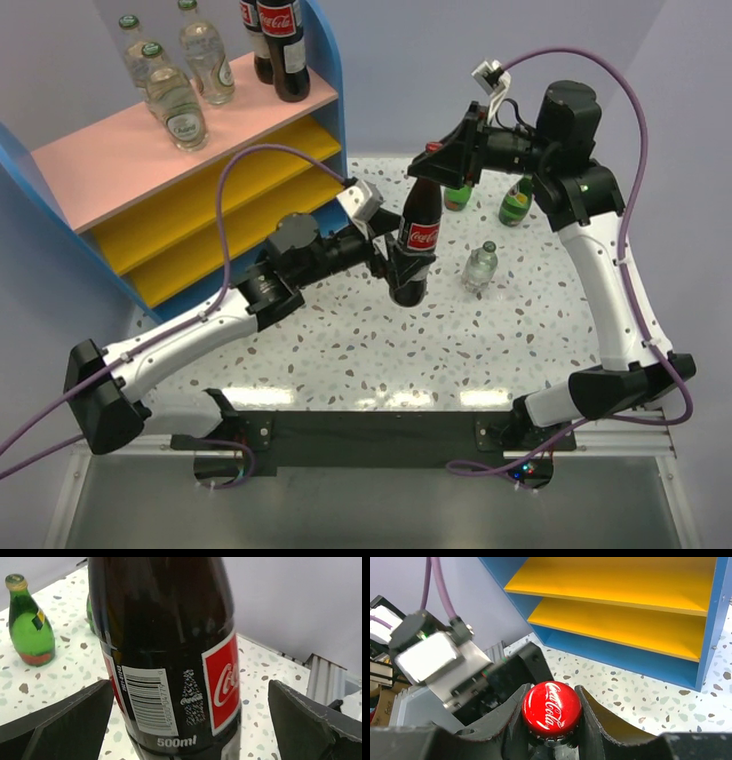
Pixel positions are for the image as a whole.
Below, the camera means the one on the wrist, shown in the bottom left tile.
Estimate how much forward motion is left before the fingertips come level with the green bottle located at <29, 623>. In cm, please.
24.7
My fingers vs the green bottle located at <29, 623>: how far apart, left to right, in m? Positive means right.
-0.290
